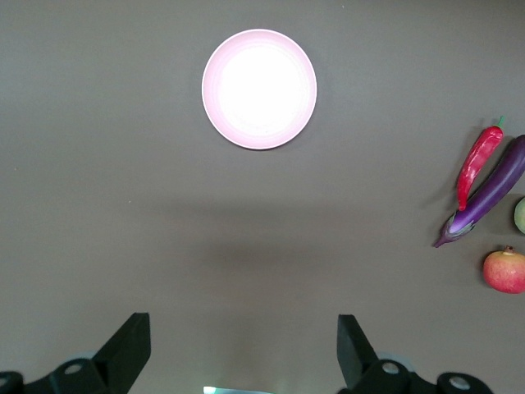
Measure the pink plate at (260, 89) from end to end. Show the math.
True size ~ 20.0 cm
Opposite edges: (232, 36), (286, 143)
Apparent size = sqrt((286 - 232)**2 + (143 - 36)**2) = 120 px
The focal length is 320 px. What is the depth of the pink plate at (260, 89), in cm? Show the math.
Distance = focal length * true size / apparent size = 320 * 20.0 / 120 = 53.3 cm
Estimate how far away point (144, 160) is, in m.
0.593
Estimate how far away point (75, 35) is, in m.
0.550
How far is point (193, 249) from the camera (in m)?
0.627
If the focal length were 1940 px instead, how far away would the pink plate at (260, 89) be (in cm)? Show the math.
Distance = focal length * true size / apparent size = 1940 * 20.0 / 120 = 323.3 cm
